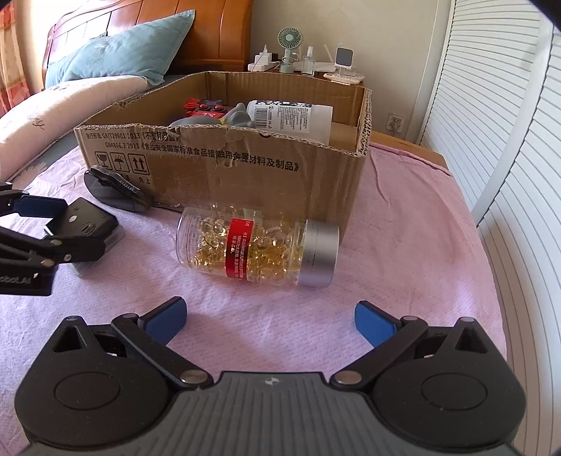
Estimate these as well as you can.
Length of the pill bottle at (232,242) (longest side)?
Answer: 9.4 cm
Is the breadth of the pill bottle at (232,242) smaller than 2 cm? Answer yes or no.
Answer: no
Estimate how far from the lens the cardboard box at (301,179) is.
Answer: 15.1 cm
